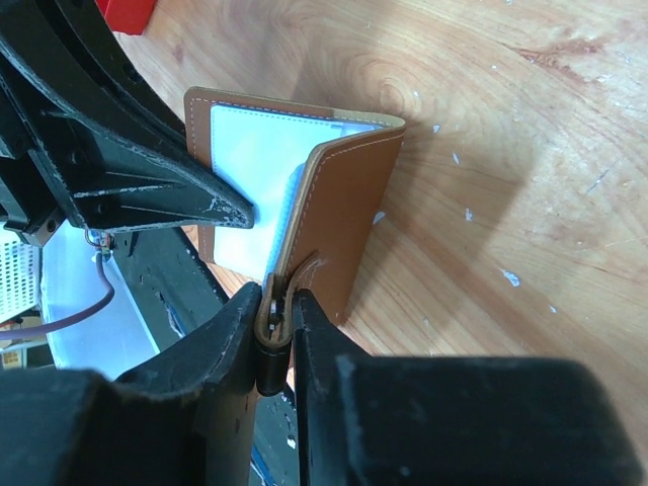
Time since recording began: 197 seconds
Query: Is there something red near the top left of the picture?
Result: Yes, there is.
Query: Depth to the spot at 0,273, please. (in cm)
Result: 77.1 cm or so.
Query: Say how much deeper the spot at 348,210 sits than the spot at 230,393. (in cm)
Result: My estimate is 7.3 cm.
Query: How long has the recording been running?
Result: It has been running for 197 seconds.
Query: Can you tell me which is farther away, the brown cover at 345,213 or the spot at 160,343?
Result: the spot at 160,343
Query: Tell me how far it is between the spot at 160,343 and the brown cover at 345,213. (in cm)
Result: roughly 29.1 cm
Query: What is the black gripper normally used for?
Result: Grasping and holding objects
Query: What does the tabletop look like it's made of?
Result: It looks like it's made of wood, or a surface with a wood-grain finish.
